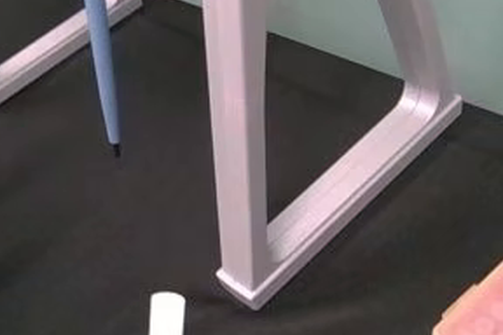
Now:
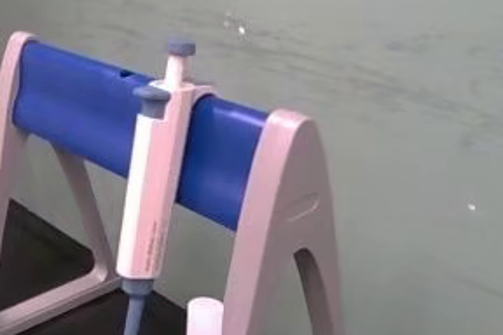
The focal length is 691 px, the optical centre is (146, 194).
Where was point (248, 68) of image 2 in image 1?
out of view
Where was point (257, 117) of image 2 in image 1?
out of view
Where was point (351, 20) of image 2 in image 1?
out of view
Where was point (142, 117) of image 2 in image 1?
out of view
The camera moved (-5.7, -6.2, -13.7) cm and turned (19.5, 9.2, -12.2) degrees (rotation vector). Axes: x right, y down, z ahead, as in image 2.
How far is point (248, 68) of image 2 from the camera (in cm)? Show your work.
Same point in image 1: out of view, so can't triangulate
Depth ≈ 86.2 cm
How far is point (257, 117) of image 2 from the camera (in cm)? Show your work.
Same point in image 1: out of view, so can't triangulate
Depth ≈ 37.8 cm
